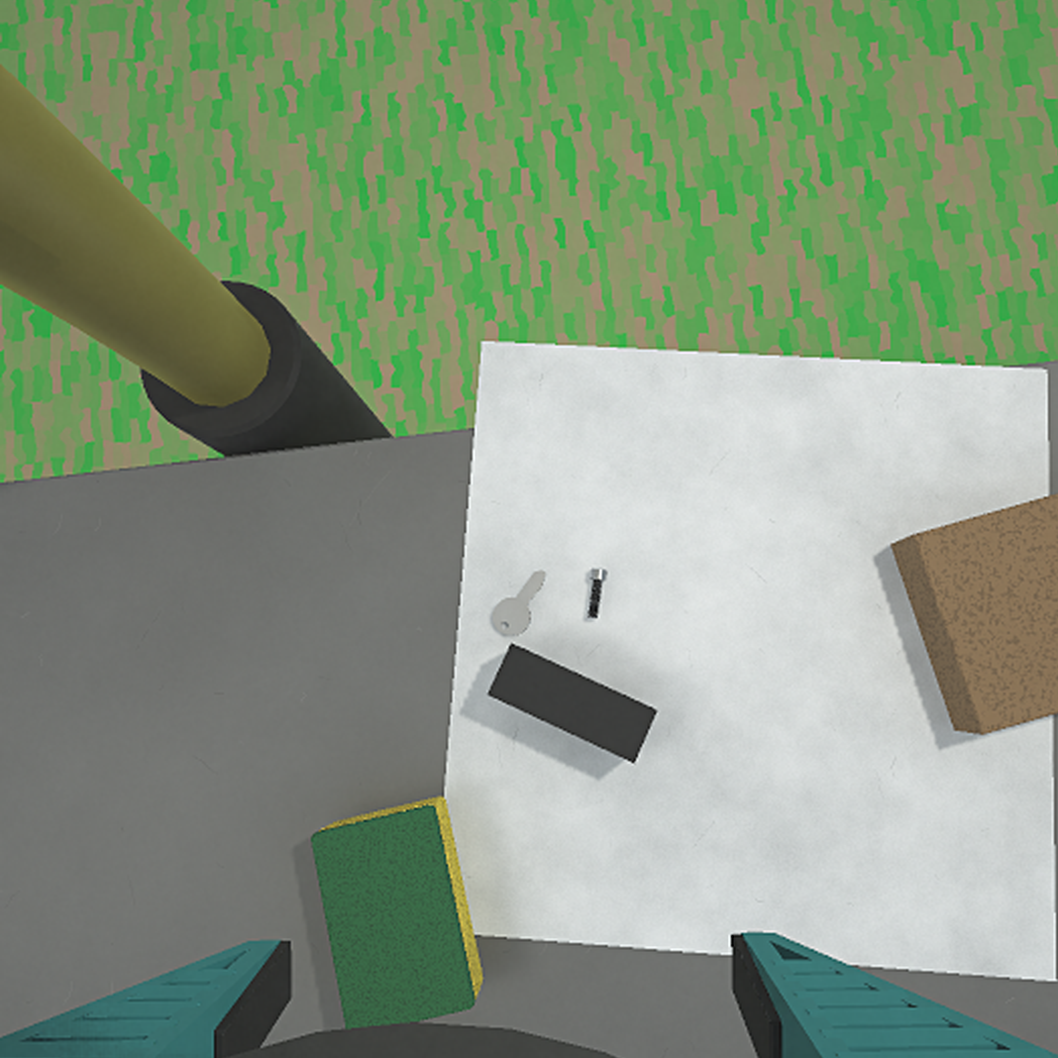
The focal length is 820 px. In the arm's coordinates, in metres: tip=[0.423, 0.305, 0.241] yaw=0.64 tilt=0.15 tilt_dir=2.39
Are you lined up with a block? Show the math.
Block: at (572, 703)
Spot straight below the gripper: (568, 759)
Error right in the image ~ 0.003 m
Error up in the image ~ 0.030 m
Image right, in the arm's axes = (cos(yaw), sin(yaw)) = (cos(0.64), sin(0.64)) = (0.802, 0.597)
Image up, in the arm's axes = (-sin(yaw), cos(yaw)) = (-0.597, 0.802)
Move = error right * image right + error up * image up = 0.003 * (0.802, 0.597) + 0.030 * (-0.597, 0.802) = (-0.016, 0.026) m
New position = tip + move = (0.423, 0.305) + (-0.016, 0.026) = (0.407, 0.331) m
Distance to move = sqrt((-0.016)**2 + 0.026**2) = 0.031 m
Lined up (within 0.02 m)? 0.031 >= 0.02, so no
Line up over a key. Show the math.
Key: at (517, 606)
Spot straight below the gripper: (568, 759)
Error right in the image ~ -0.026 m
Error up in the image ~ 0.081 m
Image right, in the arm's axes = (cos(yaw), sin(yaw)) = (cos(0.64), sin(0.64)) = (0.802, 0.597)
Image up, in the arm's axes = (-sin(yaw), cos(yaw)) = (-0.597, 0.802)
Move = error right * image right + error up * image up = -0.026 * (0.802, 0.597) + 0.081 * (-0.597, 0.802) = (-0.069, 0.049) m
New position = tip + move = (0.423, 0.305) + (-0.069, 0.049) = (0.354, 0.354) m
Distance to move = sqrt((-0.069)**2 + 0.049**2) = 0.085 m
Lined up to begin with (within 0.02 m)? 0.085 >= 0.02, so no
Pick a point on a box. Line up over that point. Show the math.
Box: at (1026, 606)
Spot straight below the gripper: (568, 759)
Error right in the image ~ 0.227 m
Error up in the image ~ 0.074 m
Image right, in the arm's axes = (cos(yaw), sin(yaw)) = (cos(0.64), sin(0.64)) = (0.802, 0.597)
Image up, in the arm's axes = (-sin(yaw), cos(yaw)) = (-0.597, 0.802)
Move = error right * image right + error up * image up = 0.227 * (0.802, 0.597) + 0.074 * (-0.597, 0.802) = (0.138, 0.195) m
New position = tip + move = (0.423, 0.305) + (0.138, 0.195) = (0.561, 0.500) m
Distance to move = sqrt(0.138**2 + 0.195**2) = 0.239 m
Lined up to begin with (within 0.02 m)? 0.239 >= 0.02, so no
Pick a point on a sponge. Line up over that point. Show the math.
Sponge: at (396, 915)
Spot straight below the gripper: (568, 759)
Error right in the image ~ -0.081 m
Error up in the image ~ -0.069 m
Image right, in the arm's axes = (cos(yaw), sin(yaw)) = (cos(0.64), sin(0.64)) = (0.802, 0.597)
Image up, in the arm's axes = (-sin(yaw), cos(yaw)) = (-0.597, 0.802)
Move = error right * image right + error up * image up = -0.081 * (0.802, 0.597) + (-0.069) * (-0.597, 0.802) = (-0.024, -0.104) m
New position = tip + move = (0.423, 0.305) + (-0.024, -0.104) = (0.399, 0.201) m
Distance to move = sqrt((-0.024)**2 + (-0.104)**2) = 0.107 m
Lined up to begin with (within 0.02 m)? 0.107 >= 0.02, so no
